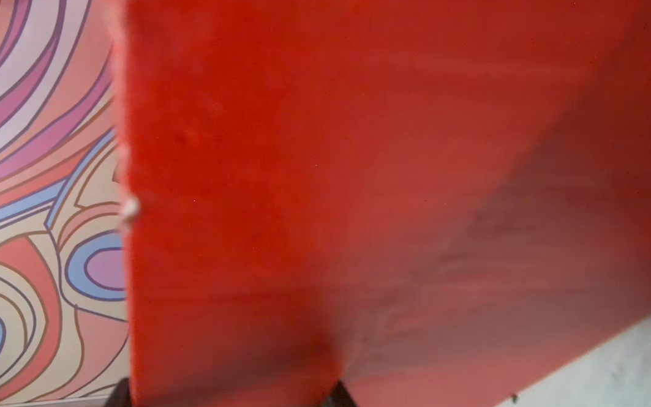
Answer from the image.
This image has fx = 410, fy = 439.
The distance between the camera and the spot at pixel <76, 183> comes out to 44.0 centimetres.
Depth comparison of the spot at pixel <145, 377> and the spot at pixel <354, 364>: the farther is the spot at pixel <354, 364>.
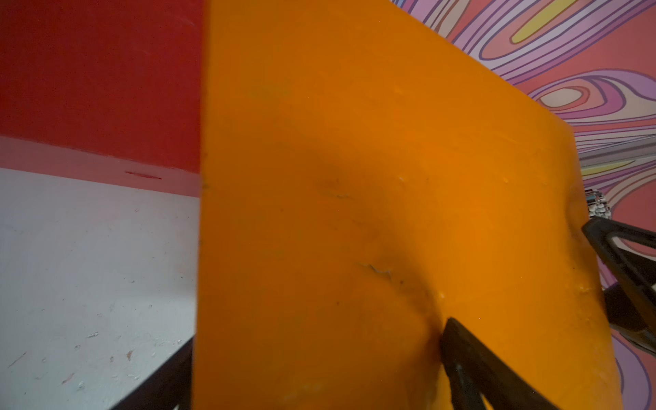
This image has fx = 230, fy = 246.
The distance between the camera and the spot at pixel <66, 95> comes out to 13.1 centimetres.
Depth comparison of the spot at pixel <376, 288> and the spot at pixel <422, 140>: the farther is the spot at pixel <422, 140>.
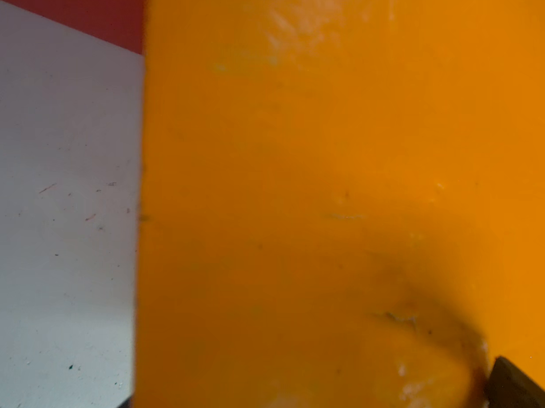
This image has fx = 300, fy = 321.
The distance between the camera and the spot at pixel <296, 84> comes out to 6.9 centimetres.
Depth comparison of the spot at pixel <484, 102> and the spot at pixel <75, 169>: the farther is the spot at pixel <75, 169>.
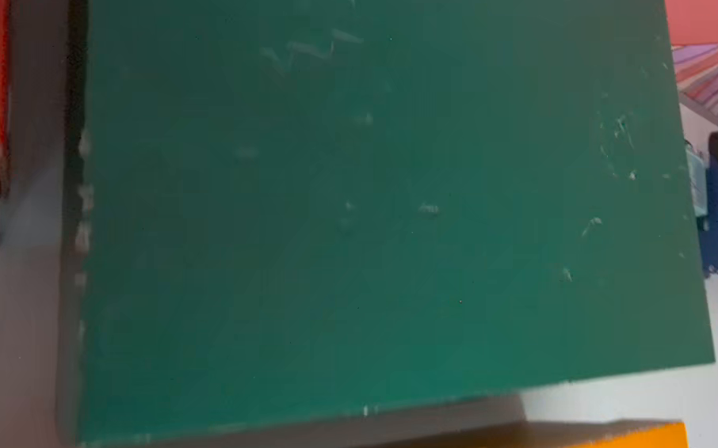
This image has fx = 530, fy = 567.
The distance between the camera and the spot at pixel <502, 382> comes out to 20.4 centimetres.
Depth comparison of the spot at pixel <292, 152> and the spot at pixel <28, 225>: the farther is the spot at pixel <28, 225>.
